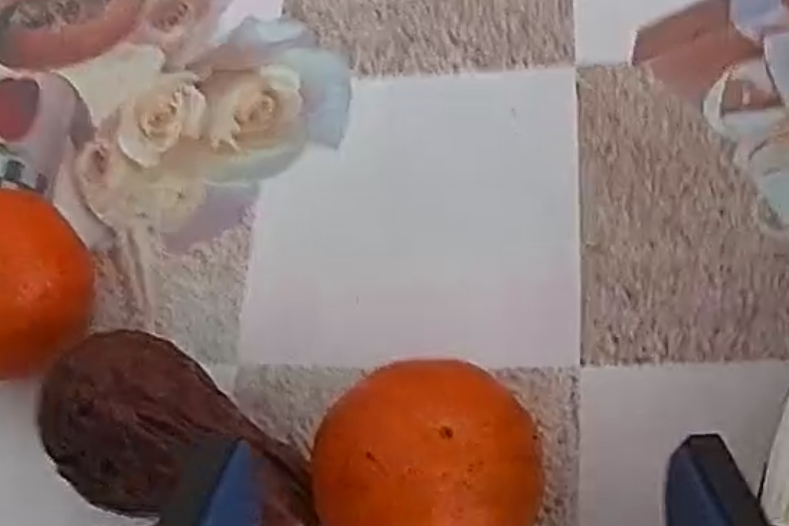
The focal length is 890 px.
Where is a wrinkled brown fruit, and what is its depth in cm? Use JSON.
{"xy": [125, 397], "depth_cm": 13.7}
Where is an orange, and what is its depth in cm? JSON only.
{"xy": [429, 482], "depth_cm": 12.3}
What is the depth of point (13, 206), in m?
0.160
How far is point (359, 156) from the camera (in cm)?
17.7
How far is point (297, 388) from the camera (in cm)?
16.2
